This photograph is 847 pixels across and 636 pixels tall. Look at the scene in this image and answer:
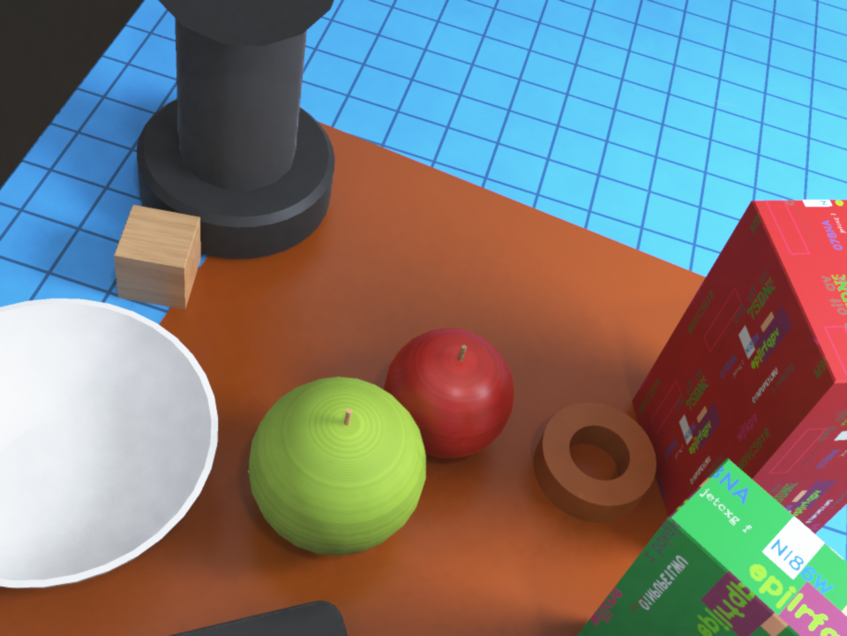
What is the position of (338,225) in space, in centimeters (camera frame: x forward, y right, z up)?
(62.9, -5.1, 5.5)

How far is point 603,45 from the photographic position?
77.7cm

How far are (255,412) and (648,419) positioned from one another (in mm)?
208

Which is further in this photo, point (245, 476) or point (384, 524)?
point (245, 476)

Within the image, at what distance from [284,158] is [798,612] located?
1.190ft

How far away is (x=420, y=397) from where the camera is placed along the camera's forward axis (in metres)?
0.505

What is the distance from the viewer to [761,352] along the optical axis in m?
0.454

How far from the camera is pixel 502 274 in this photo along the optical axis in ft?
2.059

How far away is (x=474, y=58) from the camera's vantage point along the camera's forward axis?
2.440ft

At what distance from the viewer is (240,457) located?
527 mm

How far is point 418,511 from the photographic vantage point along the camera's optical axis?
525 mm

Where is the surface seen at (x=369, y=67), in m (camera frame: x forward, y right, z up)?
(0.720, -0.037, 0.170)

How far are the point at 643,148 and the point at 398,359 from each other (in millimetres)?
286

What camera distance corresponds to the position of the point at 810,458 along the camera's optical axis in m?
0.457

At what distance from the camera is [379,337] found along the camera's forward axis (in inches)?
23.04

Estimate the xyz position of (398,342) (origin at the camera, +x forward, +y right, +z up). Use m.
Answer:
(0.585, -0.014, -0.013)

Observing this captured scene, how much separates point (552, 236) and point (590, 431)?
0.147 m

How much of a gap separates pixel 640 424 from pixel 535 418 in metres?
0.058

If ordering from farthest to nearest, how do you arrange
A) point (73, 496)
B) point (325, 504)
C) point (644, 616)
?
point (73, 496) > point (325, 504) > point (644, 616)

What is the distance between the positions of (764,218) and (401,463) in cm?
18.8

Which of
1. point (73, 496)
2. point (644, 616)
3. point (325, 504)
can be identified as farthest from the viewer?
point (73, 496)

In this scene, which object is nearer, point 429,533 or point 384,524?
point 384,524
